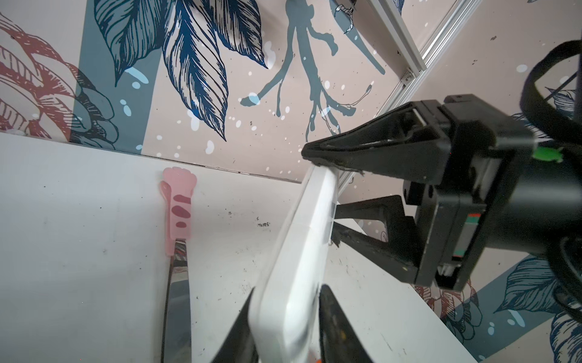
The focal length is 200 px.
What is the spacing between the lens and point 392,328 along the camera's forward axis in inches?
13.08

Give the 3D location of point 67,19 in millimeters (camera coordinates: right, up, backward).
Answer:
(-271, 179, -247)

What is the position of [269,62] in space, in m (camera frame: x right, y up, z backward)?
(-0.041, 0.210, -0.399)

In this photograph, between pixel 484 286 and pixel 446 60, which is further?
pixel 446 60

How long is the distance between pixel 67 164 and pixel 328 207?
329 mm

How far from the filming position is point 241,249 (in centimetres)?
29.4

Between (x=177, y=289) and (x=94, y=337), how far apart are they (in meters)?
0.058

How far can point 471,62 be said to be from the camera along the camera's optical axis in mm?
504

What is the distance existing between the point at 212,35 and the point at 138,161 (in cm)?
22.1

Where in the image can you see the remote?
[302,245]

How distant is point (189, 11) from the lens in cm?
30.0

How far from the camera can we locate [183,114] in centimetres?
37.1

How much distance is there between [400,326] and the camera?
13.73 inches

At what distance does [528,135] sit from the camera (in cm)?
7.9

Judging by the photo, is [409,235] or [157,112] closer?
[409,235]

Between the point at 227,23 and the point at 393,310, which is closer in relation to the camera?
the point at 227,23

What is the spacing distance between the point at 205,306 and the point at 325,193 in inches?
7.37

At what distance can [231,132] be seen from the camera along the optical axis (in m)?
0.440
